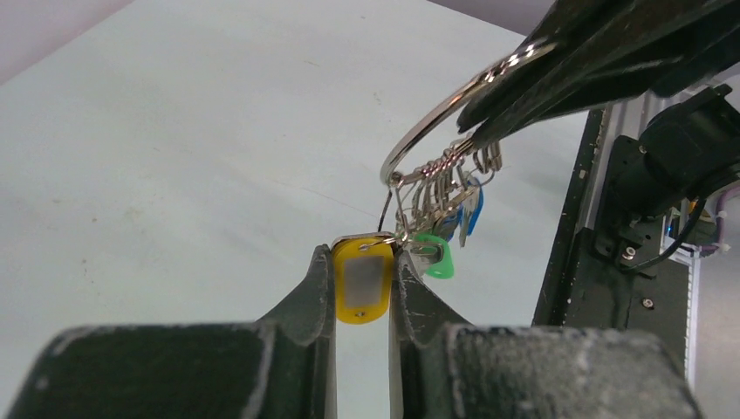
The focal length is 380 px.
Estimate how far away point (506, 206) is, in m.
0.446
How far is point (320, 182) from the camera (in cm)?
44.2
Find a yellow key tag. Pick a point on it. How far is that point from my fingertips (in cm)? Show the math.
Where the fingertips would meet: pixel (368, 258), depth ≈ 14.9 cm
Yellow key tag: pixel (360, 252), depth ≈ 12.8 cm
Forward = object depth − fingertip depth = 12.8 − 14.9 = -2.1 cm
Right of the fingertips ≈ -0.2 cm
Down from the fingertips ≈ -0.5 cm
Distance = √(forward² + right² + down²) = √((-2.1)² + (-0.2)² + (-0.5)²) = 2.2 cm
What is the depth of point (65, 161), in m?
0.429
